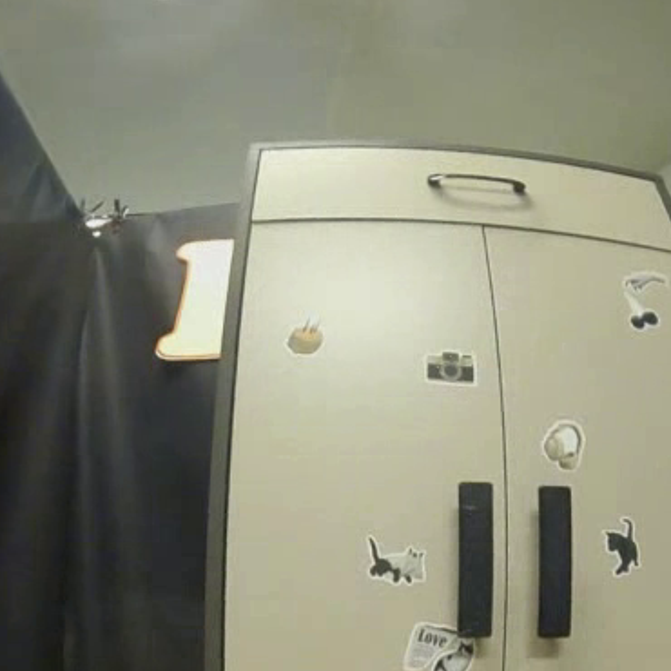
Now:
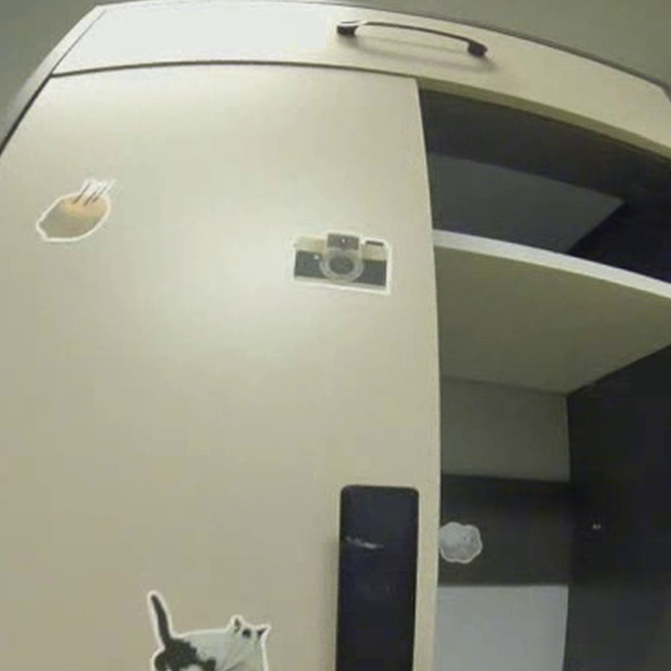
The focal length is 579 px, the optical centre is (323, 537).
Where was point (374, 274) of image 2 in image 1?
[468, 375]
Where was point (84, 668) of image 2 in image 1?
[333, 573]
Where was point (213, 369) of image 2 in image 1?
[392, 427]
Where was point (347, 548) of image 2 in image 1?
[461, 508]
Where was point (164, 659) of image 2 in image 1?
[374, 567]
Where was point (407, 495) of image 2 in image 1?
[486, 485]
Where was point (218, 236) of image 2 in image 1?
[385, 355]
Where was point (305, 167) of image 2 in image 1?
[425, 308]
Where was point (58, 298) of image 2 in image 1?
[307, 389]
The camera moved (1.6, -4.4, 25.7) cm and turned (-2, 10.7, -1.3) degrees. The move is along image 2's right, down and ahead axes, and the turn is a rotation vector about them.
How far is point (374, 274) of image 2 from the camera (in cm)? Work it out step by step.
Match in image 1: (468, 375)
Lens distortion: too large to triangulate
Depth ≈ 24.1 cm
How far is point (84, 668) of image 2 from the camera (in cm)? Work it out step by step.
Match in image 1: (333, 573)
Lens distortion: too large to triangulate
Depth ≈ 21.9 cm
